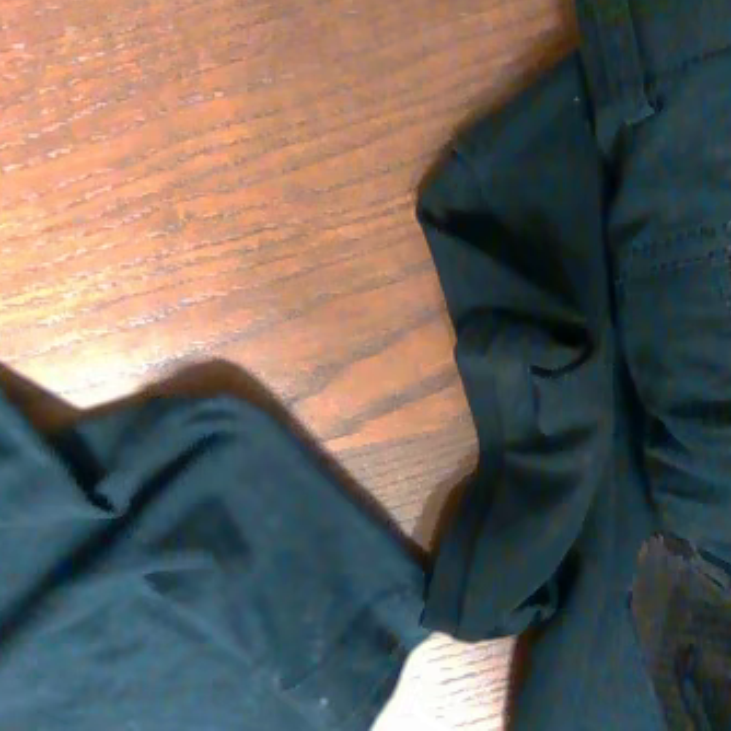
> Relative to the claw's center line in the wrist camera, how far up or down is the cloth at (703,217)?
Just 1.2 cm up.
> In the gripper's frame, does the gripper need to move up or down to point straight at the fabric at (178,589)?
Go down.
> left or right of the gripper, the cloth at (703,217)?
I'm going with right.
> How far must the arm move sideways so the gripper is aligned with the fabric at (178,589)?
That's 4.1 cm left.
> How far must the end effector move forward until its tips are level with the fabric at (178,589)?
14.7 cm forward.
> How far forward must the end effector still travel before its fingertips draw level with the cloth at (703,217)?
The cloth at (703,217): 14.6 cm.
